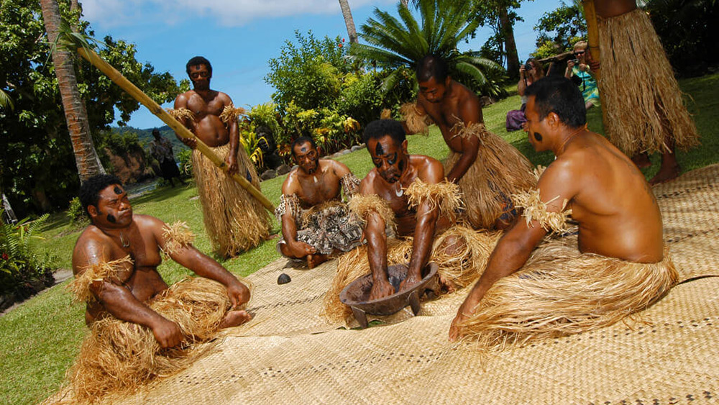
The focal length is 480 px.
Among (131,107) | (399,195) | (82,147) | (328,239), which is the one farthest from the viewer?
(131,107)

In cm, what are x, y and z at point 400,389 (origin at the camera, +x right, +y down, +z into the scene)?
(16, 72, 187)

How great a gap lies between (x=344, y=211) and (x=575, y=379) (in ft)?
9.26

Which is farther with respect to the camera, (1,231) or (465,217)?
(1,231)

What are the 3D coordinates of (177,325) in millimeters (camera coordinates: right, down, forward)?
(-1011, 682, 2674)

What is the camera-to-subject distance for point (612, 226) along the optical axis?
203 cm

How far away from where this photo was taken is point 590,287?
195 centimetres

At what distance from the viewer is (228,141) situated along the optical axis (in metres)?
5.08

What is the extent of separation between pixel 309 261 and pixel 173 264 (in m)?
2.02

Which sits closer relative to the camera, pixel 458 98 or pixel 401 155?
pixel 401 155

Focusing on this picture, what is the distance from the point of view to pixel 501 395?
1645 mm

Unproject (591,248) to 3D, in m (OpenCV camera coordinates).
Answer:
(1.04, 0.21, 2.16)

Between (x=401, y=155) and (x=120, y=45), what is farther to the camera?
(x=120, y=45)

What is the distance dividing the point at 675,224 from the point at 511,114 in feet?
17.2

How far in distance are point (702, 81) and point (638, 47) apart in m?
5.29

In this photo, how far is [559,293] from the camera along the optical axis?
1958mm

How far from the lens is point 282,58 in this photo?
13133 millimetres

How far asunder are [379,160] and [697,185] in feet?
7.20

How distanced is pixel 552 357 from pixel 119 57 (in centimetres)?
1359

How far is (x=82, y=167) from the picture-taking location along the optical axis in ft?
24.5

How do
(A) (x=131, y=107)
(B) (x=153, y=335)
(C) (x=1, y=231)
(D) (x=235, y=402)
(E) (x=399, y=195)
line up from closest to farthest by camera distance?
(D) (x=235, y=402)
(B) (x=153, y=335)
(E) (x=399, y=195)
(C) (x=1, y=231)
(A) (x=131, y=107)

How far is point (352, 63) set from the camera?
48.1 feet

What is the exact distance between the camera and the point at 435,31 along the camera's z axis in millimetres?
12734
